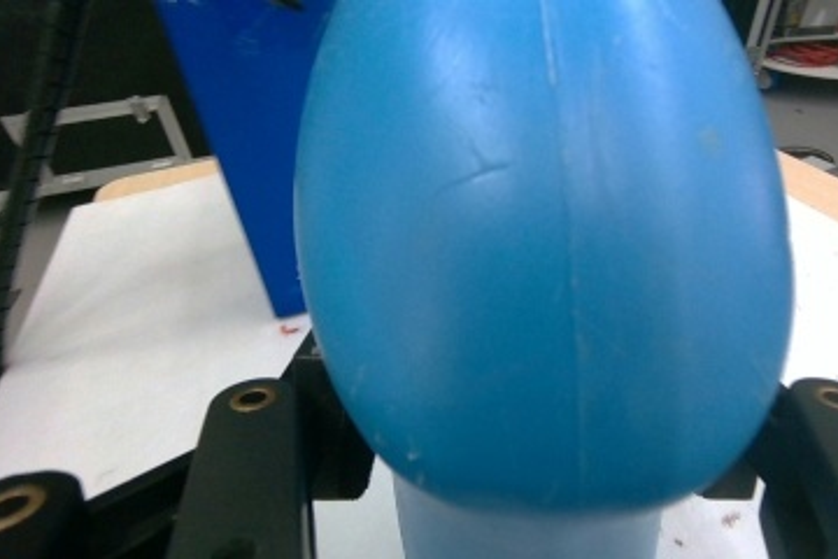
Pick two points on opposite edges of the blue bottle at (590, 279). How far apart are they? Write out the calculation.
Real size ≈ 5.8 cm
Endpoints: (303, 279), (790, 279)
Size in pixels = 790 − 303 = 487 px
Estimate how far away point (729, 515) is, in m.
0.19
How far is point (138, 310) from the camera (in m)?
0.30
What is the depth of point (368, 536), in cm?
19.0
